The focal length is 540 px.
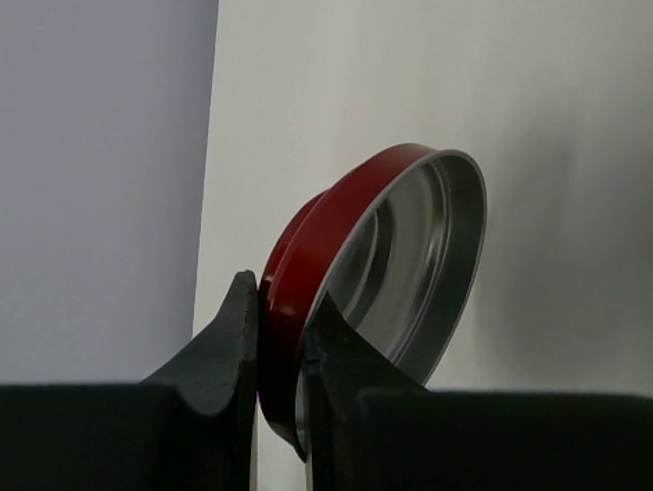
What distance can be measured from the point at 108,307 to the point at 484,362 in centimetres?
42.7

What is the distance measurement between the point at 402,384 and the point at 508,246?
101 mm

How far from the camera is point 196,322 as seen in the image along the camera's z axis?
49.2 centimetres

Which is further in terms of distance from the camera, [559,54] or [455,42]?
[455,42]

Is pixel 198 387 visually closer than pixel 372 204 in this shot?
Yes

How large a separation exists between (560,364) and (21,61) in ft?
1.477

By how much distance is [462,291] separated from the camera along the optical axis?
169 mm

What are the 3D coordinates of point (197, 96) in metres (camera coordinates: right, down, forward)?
(-0.120, -0.138, 0.490)

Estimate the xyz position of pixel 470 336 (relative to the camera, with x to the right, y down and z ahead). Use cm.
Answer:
(4.8, 3.0, 18.5)

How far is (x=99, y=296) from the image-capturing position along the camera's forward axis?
19.99 inches

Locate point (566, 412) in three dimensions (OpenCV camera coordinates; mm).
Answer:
(15, 10, 35)

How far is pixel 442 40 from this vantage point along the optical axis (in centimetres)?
19.4

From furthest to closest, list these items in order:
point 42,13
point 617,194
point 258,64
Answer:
point 42,13 → point 258,64 → point 617,194

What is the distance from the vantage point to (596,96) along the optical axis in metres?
0.143

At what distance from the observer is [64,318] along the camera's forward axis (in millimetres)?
498

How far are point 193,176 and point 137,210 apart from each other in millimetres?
61

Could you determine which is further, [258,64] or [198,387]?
[258,64]

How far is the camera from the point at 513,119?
16.7 centimetres

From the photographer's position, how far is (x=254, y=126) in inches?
14.02

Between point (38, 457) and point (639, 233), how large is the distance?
0.457ft

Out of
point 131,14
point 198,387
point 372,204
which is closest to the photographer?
point 198,387

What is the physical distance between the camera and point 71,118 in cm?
45.0

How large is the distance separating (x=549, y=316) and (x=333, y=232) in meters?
0.081
